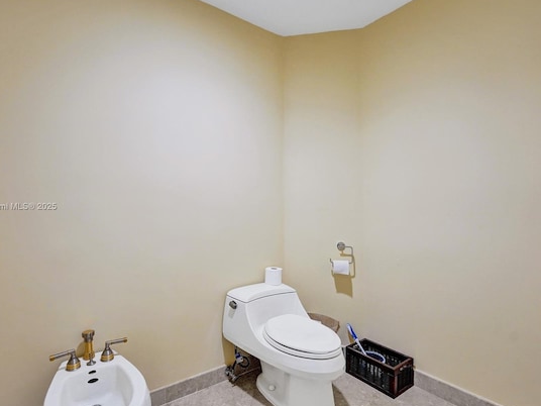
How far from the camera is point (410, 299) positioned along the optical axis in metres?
1.94

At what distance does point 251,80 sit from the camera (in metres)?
2.08

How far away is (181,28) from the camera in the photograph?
5.68 ft

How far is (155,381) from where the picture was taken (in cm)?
159

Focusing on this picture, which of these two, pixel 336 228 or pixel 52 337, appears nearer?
pixel 52 337

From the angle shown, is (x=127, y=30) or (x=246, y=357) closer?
(x=127, y=30)

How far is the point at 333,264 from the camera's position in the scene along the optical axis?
2117 millimetres

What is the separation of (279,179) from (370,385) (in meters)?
1.55

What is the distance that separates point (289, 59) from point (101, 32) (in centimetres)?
134

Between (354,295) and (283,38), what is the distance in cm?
207

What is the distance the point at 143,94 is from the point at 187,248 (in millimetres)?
948

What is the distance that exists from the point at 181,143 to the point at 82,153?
1.78ft

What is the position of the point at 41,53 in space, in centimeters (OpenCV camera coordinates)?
(-109, -71, 128)

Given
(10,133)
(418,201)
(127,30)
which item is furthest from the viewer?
(418,201)

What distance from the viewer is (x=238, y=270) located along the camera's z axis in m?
2.00

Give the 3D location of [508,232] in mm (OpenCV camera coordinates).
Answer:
(1243, 158, 1585)

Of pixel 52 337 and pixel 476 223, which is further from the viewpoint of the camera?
pixel 476 223

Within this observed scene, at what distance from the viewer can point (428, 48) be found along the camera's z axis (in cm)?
187

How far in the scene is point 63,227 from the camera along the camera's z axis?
1.33 metres

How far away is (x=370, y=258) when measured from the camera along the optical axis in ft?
7.02

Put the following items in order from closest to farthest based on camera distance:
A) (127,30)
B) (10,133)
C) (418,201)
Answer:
(10,133) → (127,30) → (418,201)

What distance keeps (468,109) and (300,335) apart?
1595 millimetres

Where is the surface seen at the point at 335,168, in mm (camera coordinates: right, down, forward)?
(486, -263, 2199)
